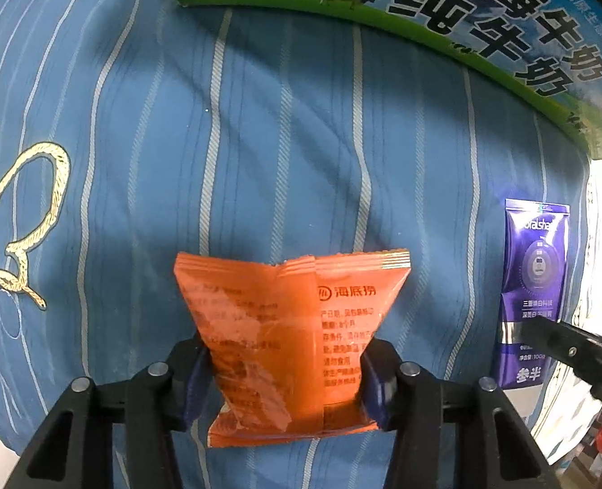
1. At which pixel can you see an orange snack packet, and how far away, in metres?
(294, 342), 0.092 meters
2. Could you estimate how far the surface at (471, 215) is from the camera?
0.143 meters.
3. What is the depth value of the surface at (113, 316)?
0.122 meters.
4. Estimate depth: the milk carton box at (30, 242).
This photo doesn't show any milk carton box.
